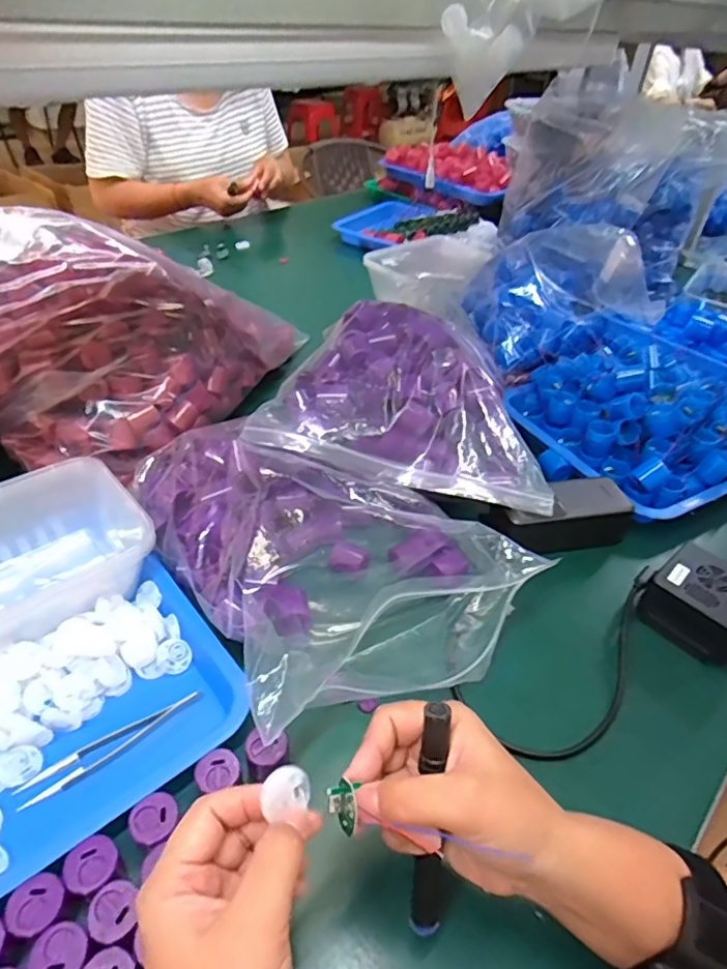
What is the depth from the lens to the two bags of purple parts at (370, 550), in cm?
53.6
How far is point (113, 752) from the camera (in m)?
0.400
